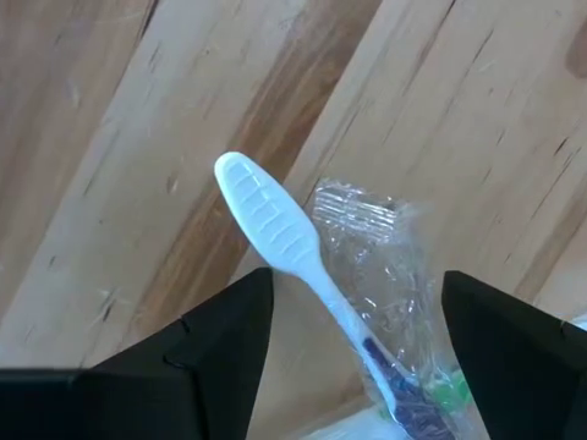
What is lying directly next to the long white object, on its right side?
A clear, crinkled plastic wrapper

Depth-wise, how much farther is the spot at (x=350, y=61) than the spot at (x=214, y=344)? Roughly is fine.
3 cm.

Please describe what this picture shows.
A slender white plastic object with a rounded, wider end lies beside clear crinkled plastic on a wooden surface, with black gripper fingers on either side.

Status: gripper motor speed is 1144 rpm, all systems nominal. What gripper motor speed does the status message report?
The reported gripper motor speed is 1144 rpm.

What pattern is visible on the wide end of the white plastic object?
A grid of lines

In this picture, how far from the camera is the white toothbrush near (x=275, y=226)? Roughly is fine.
10 cm.

